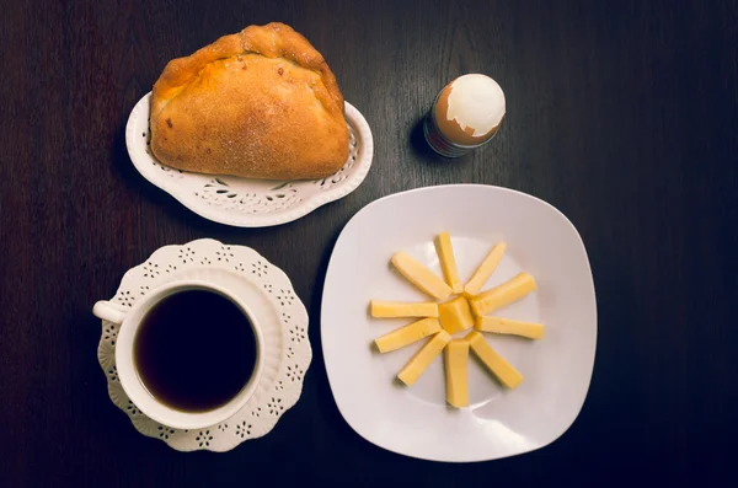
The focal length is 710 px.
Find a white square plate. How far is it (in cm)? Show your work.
Position in the image: (427, 396)
Endpoints: (459, 460), (461, 184)
Size in the image = √((461 - 459)² + (460 - 184)²) = 276 px
Actual size ≈ 20.0 cm
Depth = focal length × actual size / size in the image = 710 × 20.0 / 276 = 51.4 cm
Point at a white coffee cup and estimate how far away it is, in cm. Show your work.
Position in the image: (130, 368)
Endpoints: (99, 301), (234, 413)
Size in the image = √((234 - 99)² + (413 - 301)²) = 175 px
Actual size ≈ 10.5 cm
Depth = focal length × actual size / size in the image = 710 × 10.5 / 175 = 42.6 cm
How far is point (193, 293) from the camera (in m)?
0.448
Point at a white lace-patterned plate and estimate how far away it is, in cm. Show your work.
Position in the image: (249, 191)
Endpoints: (133, 164), (359, 183)
Size in the image = √((359 - 133)² + (183 - 164)²) = 227 px
Actual size ≈ 15.6 cm
Depth = focal length × actual size / size in the image = 710 × 15.6 / 227 = 48.8 cm
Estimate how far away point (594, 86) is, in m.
0.540
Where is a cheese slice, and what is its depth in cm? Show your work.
Position in the image: (407, 334)
Endpoints: (376, 347), (438, 322)
Size in the image = √((438 - 376)² + (347 - 322)²) = 67 px
Actual size ≈ 4.7 cm
Depth = focal length × actual size / size in the image = 710 × 4.7 / 67 = 49.8 cm
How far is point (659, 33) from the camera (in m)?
0.544
